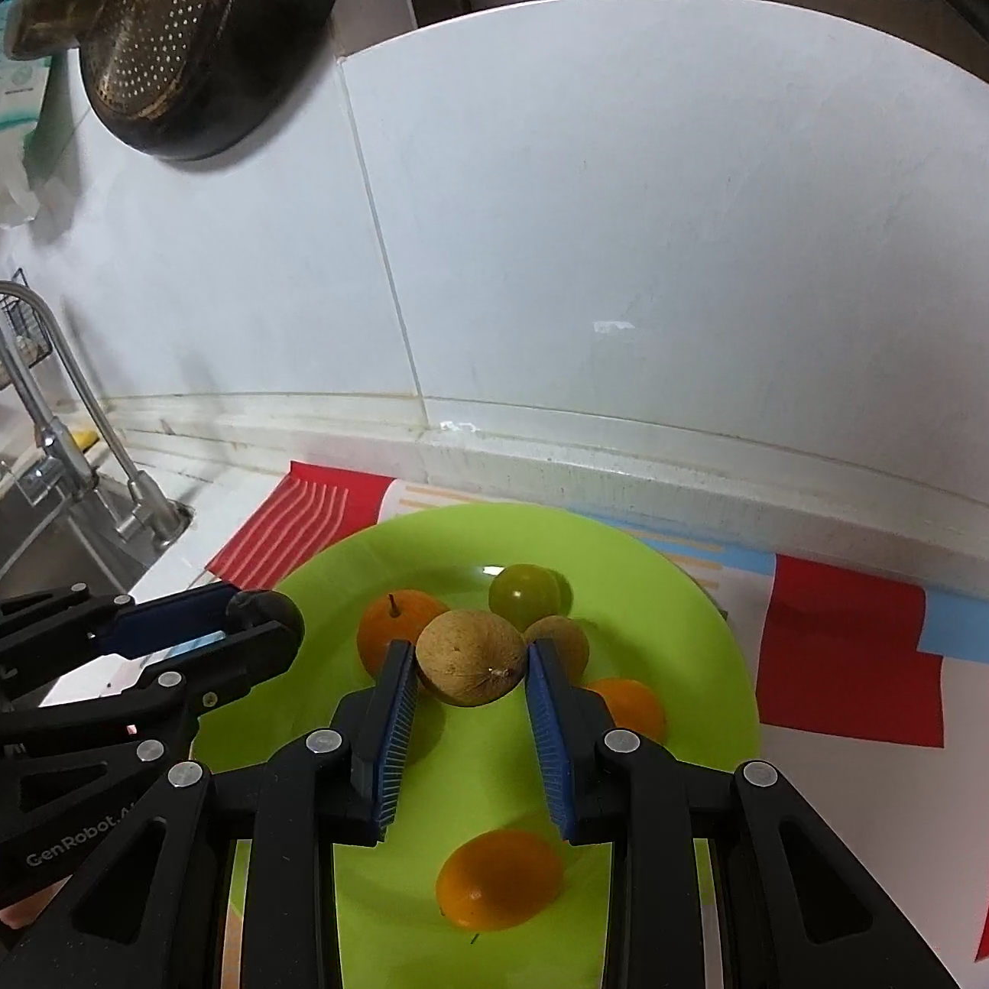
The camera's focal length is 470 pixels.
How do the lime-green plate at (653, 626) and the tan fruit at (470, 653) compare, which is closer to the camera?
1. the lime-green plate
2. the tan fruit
2
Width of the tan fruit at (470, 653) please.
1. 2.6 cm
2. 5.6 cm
1
